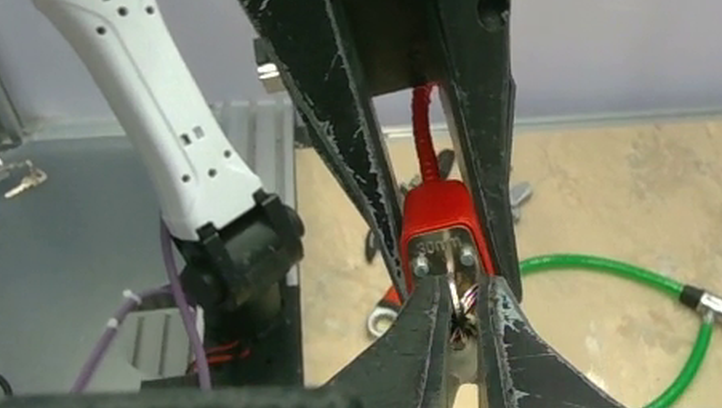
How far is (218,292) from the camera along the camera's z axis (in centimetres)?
53.8

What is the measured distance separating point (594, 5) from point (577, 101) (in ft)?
0.470

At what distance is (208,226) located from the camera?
0.512m

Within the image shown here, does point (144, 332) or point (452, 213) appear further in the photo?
point (144, 332)

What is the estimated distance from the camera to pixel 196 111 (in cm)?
50.2

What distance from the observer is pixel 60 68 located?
0.777m

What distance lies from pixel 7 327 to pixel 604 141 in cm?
62.9

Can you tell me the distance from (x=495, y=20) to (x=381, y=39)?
45 millimetres

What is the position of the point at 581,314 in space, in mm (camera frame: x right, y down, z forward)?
(207, 104, 635)

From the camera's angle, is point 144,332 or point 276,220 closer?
point 276,220

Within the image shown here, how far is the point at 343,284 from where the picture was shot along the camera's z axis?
2.205 feet

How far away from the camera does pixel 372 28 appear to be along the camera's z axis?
194 mm

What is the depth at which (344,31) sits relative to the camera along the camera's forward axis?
0.570 feet

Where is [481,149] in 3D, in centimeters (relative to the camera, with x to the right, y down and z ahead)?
(3.0, -1.4, 17.1)

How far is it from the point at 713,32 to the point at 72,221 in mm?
753

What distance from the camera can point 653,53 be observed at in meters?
0.824

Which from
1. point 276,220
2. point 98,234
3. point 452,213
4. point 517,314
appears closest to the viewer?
point 517,314

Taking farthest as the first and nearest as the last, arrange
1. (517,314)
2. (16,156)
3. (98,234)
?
(16,156) > (98,234) > (517,314)

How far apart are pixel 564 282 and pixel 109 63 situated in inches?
17.20

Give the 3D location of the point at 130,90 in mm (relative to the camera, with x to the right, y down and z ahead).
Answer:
(-148, -75, 479)

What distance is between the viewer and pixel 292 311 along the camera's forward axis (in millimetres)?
643

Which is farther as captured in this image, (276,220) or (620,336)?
(620,336)

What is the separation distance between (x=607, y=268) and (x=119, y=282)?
457mm
